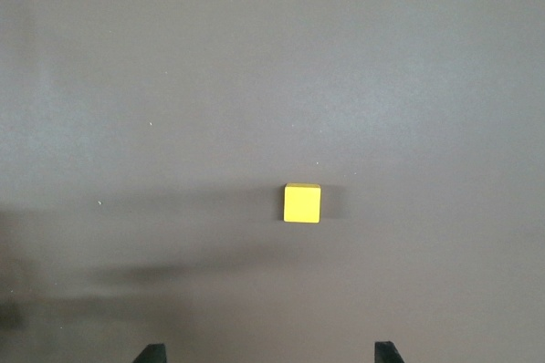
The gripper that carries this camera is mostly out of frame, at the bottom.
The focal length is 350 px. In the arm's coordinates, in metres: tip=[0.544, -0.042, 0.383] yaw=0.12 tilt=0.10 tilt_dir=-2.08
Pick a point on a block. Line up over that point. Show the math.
Block: pixel (301, 196)
Spot straight below the gripper: (298, 215)
Gap right in the picture ~ 0.004 m
Gap up in the picture ~ 0.027 m
Picture right, in the arm's axes = (cos(yaw), sin(yaw)) = (cos(0.12), sin(0.12)) = (0.993, 0.120)
Picture up, in the arm's axes = (-sin(yaw), cos(yaw)) = (-0.120, 0.993)
Move = gap right * picture right + gap up * picture up = 0.004 * (0.993, 0.120) + 0.027 * (-0.120, 0.993) = (0.001, 0.027) m
New position = tip + move = (0.544, -0.042) + (0.001, 0.027) = (0.545, -0.015) m
Length of the move = sqrt(0.001**2 + 0.027**2) = 0.027 m
Lined up before the move (within 0.02 m)? 0.027 >= 0.02, so no
